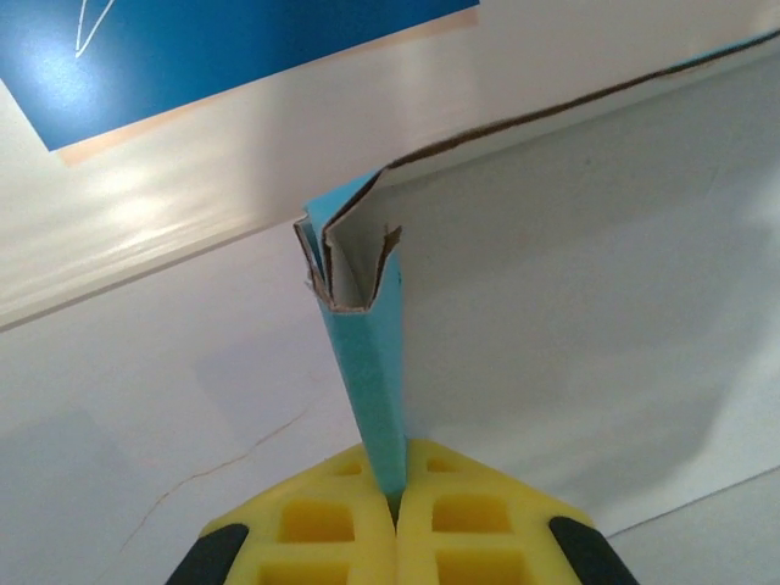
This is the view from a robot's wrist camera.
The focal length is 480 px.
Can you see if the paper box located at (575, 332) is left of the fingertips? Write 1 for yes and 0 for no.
0
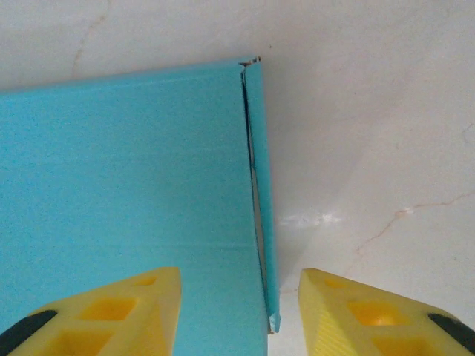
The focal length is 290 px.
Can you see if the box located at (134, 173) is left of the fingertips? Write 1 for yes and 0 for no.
1
